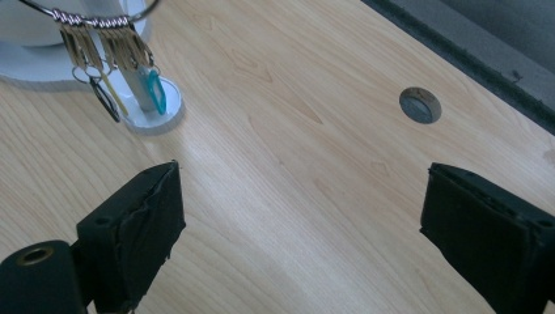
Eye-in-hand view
Input: Distance of the point at [522, 111] from the lens? Report lengths in centimeters. Round it. Format: JSON
Output: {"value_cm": 118}
Input: Estimate depth: the point at [546, 185]. Report lengths in centimeters. Round it. Format: JSON
Output: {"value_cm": 30}
Input: Of the point at [524, 60] and the point at [47, 88], which is a longer way from the camera? Format: JSON
Output: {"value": "point at [524, 60]"}
Input: Depth of the point at [356, 170] from the viewer? Report lengths in centimeters. Round it. Format: JSON
Output: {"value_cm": 28}
